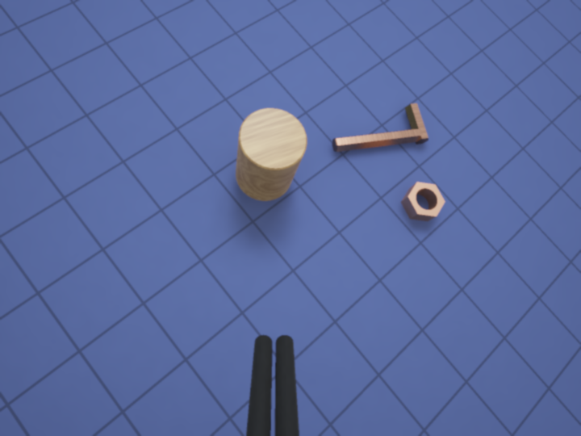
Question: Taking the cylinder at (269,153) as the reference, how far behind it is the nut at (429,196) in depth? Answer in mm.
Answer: 43

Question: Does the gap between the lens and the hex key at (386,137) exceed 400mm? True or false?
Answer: False.

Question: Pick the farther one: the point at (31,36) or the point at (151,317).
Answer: point at (31,36)

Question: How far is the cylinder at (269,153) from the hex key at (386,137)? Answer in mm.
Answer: 73

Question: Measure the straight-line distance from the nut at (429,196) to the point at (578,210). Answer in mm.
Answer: 86

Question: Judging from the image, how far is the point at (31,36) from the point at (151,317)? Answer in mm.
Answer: 144

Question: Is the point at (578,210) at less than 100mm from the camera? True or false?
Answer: False.

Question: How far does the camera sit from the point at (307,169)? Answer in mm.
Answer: 191

